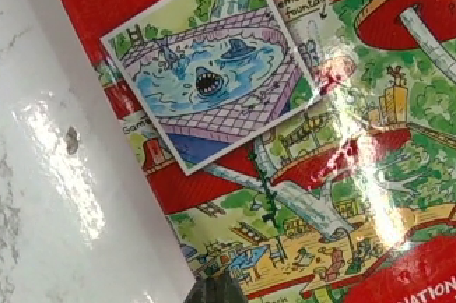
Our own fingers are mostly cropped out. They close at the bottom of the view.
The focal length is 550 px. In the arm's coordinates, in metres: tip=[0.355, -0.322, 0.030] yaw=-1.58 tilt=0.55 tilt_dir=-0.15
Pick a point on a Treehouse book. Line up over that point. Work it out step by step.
Treehouse book: at (376, 71)
Spot straight below the gripper: (216, 292)
Offset right in the picture ~ 0.038 m
Offset up in the picture ~ 0.058 m
Picture right, in the arm's axes = (cos(yaw), sin(yaw)) = (cos(-1.58), sin(-1.58)) = (-0.009, -1.000)
Picture up, in the arm's axes = (-sin(yaw), cos(yaw)) = (1.000, -0.009)
Move = offset right * picture right + offset up * picture up = 0.038 * (-0.009, -1.000) + 0.058 * (1.000, -0.009) = (0.058, -0.039) m
Target = tip + move = (0.355, -0.322) + (0.058, -0.039) = (0.413, -0.361) m
Length of the move = sqrt(0.058**2 + (-0.039)**2) = 0.070 m
Lined up already (within 0.02 m)? 0.070 >= 0.02, so no
